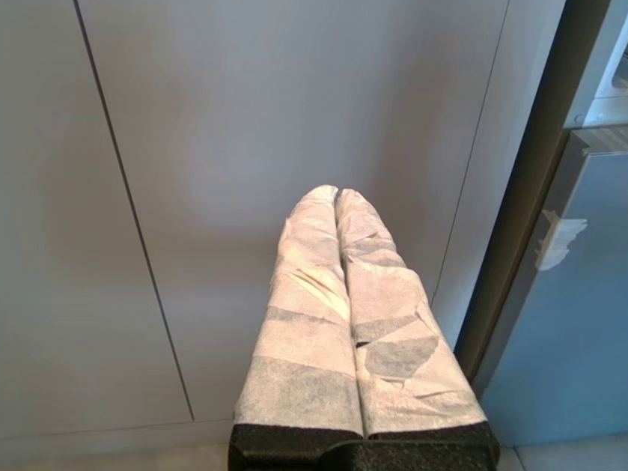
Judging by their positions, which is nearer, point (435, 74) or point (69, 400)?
point (435, 74)

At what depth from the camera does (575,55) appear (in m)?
0.593

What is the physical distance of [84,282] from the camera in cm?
69.6

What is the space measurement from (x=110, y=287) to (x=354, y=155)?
15.91 inches

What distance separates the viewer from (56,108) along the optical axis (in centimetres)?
51.8

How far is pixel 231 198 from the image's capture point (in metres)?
0.642

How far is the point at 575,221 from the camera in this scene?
65.8 centimetres

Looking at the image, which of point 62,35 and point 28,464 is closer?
point 62,35

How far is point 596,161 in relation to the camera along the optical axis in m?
0.596

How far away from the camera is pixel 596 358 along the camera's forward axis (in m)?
0.907

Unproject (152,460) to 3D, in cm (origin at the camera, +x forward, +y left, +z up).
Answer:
(104.9, 35.3, -48.8)

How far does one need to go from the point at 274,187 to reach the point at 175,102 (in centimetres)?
16.8

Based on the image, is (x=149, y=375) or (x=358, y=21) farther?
(x=149, y=375)

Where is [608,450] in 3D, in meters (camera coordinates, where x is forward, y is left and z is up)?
(1.150, -0.669, -0.489)

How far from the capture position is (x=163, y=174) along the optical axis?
59.7 centimetres

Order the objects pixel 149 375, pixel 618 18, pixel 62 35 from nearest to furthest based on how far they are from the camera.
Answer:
pixel 62 35 → pixel 618 18 → pixel 149 375

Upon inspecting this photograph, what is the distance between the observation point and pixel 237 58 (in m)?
0.519

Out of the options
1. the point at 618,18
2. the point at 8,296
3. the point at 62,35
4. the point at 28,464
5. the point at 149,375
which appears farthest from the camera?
the point at 28,464

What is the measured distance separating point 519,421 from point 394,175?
67.8cm

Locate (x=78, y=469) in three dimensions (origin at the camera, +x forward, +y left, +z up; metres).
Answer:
(1.028, 0.508, -0.501)

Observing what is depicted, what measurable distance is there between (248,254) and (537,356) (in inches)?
21.32

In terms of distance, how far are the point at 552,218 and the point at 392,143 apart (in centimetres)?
24.0

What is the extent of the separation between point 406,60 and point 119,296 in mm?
519
